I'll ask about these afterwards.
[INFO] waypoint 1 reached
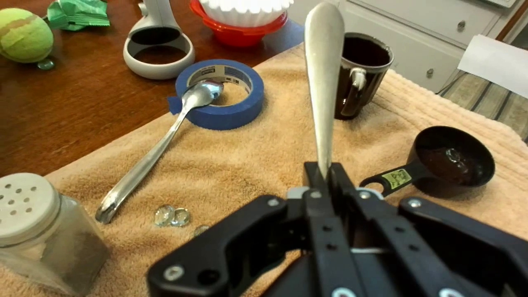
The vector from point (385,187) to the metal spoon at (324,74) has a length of 165 mm.
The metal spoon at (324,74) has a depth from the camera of 174 mm.
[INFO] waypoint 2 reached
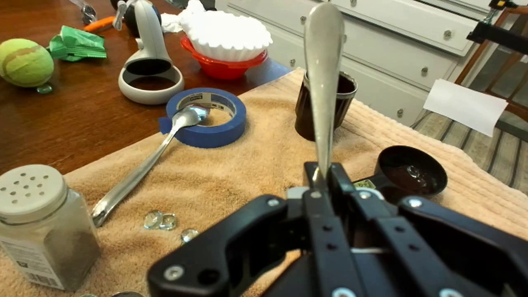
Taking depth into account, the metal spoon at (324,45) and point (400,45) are 1538 mm apart.
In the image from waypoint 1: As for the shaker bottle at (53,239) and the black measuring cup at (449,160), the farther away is the black measuring cup.
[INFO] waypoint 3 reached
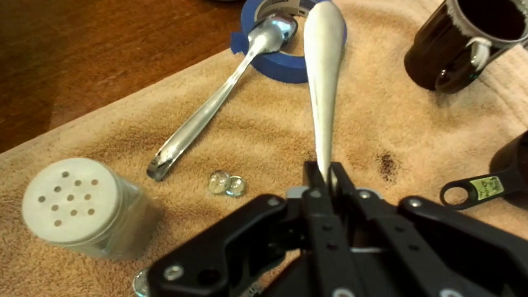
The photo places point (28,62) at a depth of 272 mm.
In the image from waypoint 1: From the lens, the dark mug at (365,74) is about 328 mm away.
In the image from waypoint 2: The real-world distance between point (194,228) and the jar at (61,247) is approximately 119 mm.
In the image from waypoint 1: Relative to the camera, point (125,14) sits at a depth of 499 mm.
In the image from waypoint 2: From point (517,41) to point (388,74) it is 1045 mm.
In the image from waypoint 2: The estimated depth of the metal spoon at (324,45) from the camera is 177 mm.
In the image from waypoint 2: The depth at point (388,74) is 1609 mm.
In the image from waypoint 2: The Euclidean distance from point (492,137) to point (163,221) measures 1386 mm.
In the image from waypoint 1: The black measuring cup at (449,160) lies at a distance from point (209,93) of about 298 mm.
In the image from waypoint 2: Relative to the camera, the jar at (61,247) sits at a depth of 213 mm.
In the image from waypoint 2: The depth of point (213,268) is 87 mm.
